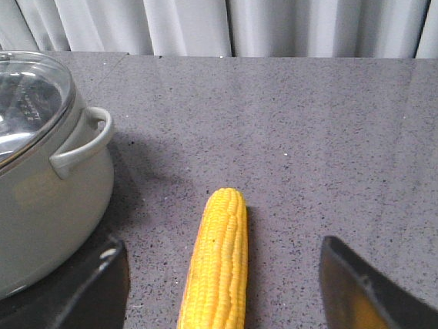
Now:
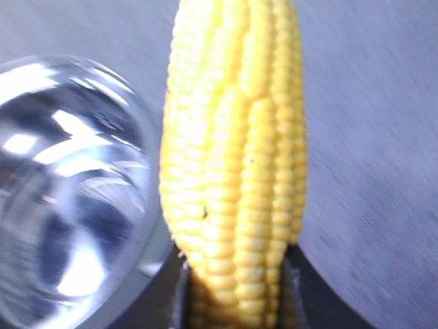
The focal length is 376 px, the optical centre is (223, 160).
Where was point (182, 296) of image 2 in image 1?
on the gripper
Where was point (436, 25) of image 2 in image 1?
[289, 68]
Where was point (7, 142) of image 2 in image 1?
out of view
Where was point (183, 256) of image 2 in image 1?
moved
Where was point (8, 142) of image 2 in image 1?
out of view
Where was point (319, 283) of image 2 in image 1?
on the gripper
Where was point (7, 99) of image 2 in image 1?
out of view
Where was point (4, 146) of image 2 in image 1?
out of view
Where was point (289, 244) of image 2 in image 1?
on the gripper
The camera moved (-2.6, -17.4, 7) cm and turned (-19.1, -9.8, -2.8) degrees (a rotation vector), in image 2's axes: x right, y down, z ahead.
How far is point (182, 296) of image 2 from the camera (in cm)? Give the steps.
Match in image 1: it moves with the camera, so can't triangulate
Estimated depth ~ 8.7 cm
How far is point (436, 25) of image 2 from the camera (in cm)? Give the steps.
Match in image 1: (289, 68)
Lens distortion: small
With the camera's turn undone = (289, 68) rotated by (19.1, 9.8, 2.8) degrees = (384, -87)
Parallax in y = -87 - 25 = -112 px
Pixels from centre = -87 - 160 = -247 px
Depth = (focal length * move down - pixels from centre * move ahead) / parallax = (376 * (-17.4) - (-247) * 7) / (-112) = (-6542.4 - (-1729)) / (-112) = -4813.4 / (-112) = 43.0 cm
